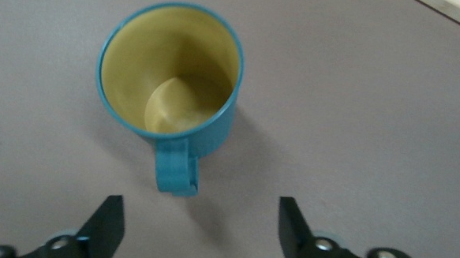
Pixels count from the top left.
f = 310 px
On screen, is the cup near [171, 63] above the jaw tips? yes
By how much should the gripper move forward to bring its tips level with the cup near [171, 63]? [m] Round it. 0.08
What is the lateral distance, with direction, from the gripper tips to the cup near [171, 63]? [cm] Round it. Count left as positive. 3
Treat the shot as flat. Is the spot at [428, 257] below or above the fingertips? below
